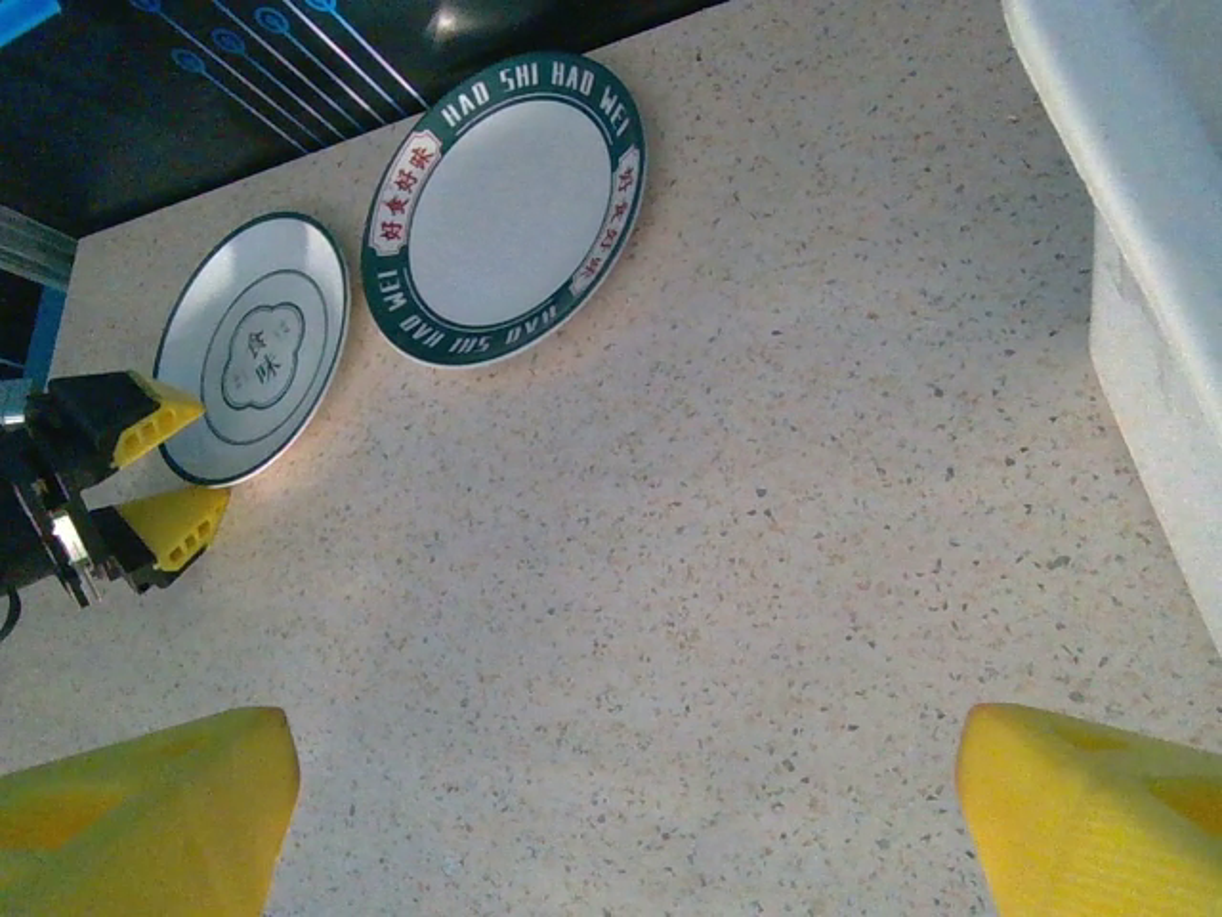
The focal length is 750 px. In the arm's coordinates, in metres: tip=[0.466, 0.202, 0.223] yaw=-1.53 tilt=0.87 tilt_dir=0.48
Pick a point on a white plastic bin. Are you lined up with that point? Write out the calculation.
White plastic bin: pixel (1146, 289)
Where the gripper would land if it went straight down: (879, 711)
Error right in the image ≈ 0.070 m
Error up in the image ≈ 0.061 m
Image right, in the arm's axes = (cos(yaw), sin(yaw)) = (cos(-1.53), sin(-1.53)) = (0.041, -0.999)
Image up, in the arm's axes = (-sin(yaw), cos(yaw)) = (0.999, 0.041)
Move = error right × image right + error up × image up = 0.070 × (0.041, -0.999) + 0.061 × (0.999, 0.041) = (0.064, -0.067) m
New position = tip + move = (0.466, 0.202) + (0.064, -0.067) = (0.530, 0.135) m
Distance to move = √(0.064² + (-0.067)²) = 0.093 m
Lined up (within 0.02 m)? 0.093 ≥ 0.02, so no
